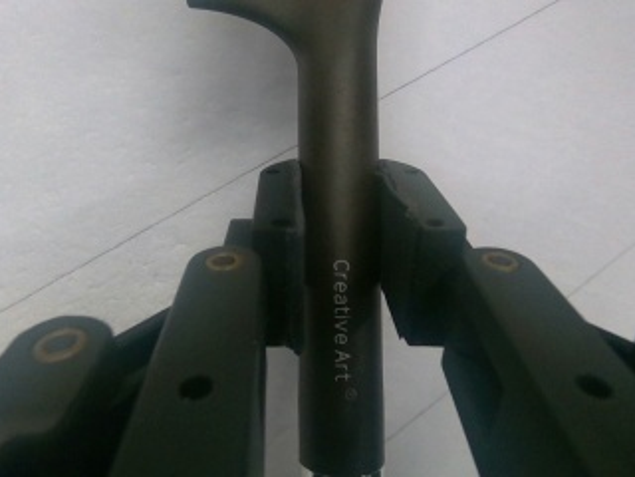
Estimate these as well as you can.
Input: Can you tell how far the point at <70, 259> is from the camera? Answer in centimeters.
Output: 12.3
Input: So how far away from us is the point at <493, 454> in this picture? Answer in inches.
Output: 2.6
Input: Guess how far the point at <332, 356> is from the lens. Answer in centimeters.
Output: 9.6
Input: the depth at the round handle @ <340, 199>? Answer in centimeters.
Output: 9.9
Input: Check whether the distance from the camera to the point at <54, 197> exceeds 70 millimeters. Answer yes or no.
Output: yes
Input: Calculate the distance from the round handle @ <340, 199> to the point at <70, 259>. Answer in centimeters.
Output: 8.2
